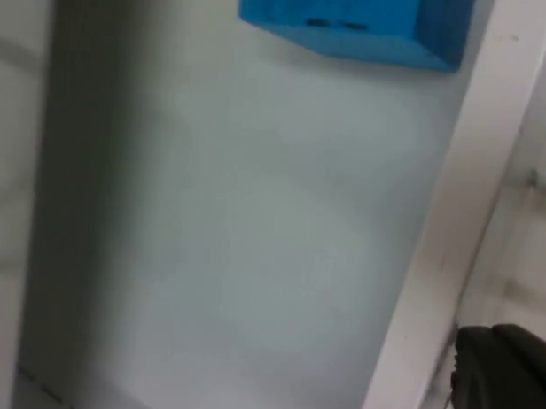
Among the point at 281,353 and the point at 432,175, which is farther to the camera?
the point at 281,353

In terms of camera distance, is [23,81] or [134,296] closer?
[23,81]

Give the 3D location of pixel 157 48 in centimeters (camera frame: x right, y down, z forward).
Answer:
(-5.0, -6.7, 23.8)

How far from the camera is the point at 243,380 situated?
256mm

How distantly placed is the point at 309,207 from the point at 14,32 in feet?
0.41

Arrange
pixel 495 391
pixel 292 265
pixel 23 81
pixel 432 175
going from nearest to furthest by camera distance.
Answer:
pixel 495 391 → pixel 23 81 → pixel 432 175 → pixel 292 265

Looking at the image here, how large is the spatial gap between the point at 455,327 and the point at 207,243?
5.66 inches

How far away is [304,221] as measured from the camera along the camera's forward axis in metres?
0.23

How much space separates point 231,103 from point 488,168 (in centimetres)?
13.7

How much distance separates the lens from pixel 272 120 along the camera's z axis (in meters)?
0.23

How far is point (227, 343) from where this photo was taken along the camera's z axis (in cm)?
25.9

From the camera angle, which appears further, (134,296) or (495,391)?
(134,296)

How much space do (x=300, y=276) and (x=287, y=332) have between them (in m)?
0.03

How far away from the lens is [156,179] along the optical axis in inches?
9.74

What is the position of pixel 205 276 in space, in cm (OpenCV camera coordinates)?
(-3.1, 3.3, 24.9)

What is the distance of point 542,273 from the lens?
16.9 cm

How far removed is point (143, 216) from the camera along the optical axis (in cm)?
25.3

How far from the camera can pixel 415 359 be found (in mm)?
120

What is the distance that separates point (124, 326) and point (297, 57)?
0.493 feet

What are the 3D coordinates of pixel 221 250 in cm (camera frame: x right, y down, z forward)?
(-2.4, 2.1, 24.7)

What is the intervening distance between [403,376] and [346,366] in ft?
0.34

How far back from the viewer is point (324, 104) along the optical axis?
224 mm

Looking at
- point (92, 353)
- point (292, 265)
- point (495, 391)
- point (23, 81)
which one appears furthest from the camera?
point (92, 353)
